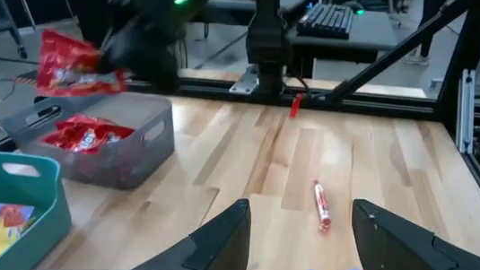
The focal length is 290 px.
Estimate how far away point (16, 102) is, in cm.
259.7
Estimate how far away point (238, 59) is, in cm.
357.7
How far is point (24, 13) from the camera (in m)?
4.00
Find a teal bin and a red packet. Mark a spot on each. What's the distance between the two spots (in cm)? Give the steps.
Teal bin: at (35, 190), depth ≈ 33.7 cm
Red packet: at (67, 78), depth ≈ 31.0 cm
Difference in the image plane ≈ 13.7 cm
Depth difference = 33.7 − 31.0 = 2.7 cm
Distance = √(difference in the image plane² + depth difference²) = √(13.7² + 2.7²) = 14.0 cm
